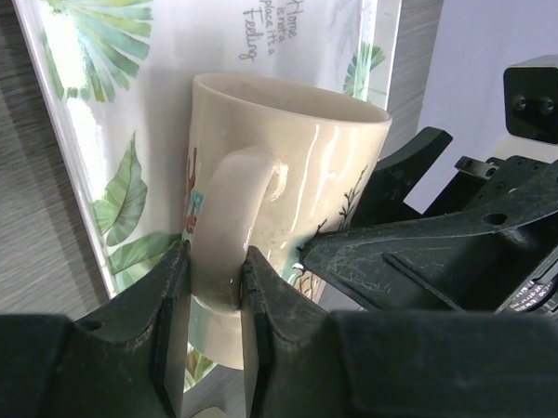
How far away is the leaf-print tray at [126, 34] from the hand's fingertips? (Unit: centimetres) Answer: The leaf-print tray at [126, 34] is located 10 centimetres from the end effector's fingertips.
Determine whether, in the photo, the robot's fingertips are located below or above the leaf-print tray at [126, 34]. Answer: In the photo, the robot's fingertips are below the leaf-print tray at [126, 34].
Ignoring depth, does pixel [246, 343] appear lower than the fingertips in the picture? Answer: Yes.
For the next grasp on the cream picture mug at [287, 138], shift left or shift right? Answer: To center on the cream picture mug at [287, 138], the arm must translate right.
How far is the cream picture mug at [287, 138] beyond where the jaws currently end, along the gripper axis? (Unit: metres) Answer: The approach depth from the fingertips to the cream picture mug at [287, 138] is about 0.03 metres.
